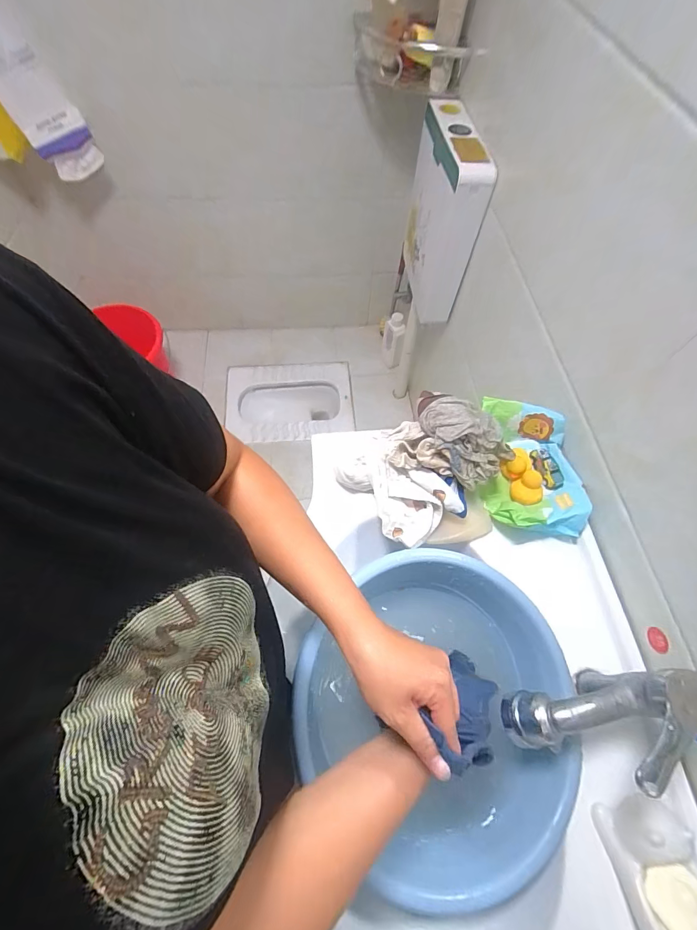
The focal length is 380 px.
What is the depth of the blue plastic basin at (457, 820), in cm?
48.2
